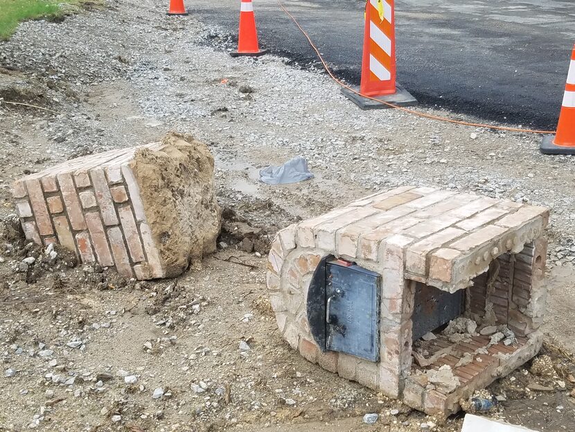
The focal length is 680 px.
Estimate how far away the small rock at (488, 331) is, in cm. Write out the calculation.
Edges: (479, 331), (497, 329)
Actual size ≈ 8.4 cm
Size in the image = √((497 − 479)² + (331 − 329)²) = 18 px
Distance = focal length × actual size / size in the image = 680 × 8.4 / 18 = 317.3 cm
